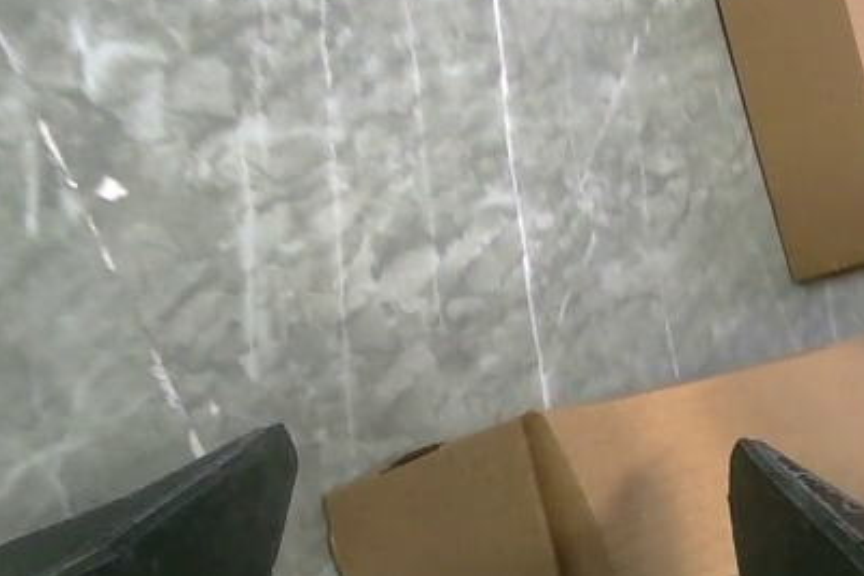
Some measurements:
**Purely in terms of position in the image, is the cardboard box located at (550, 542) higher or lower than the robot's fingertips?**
lower

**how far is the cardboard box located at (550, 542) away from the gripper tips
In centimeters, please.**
2.7 cm

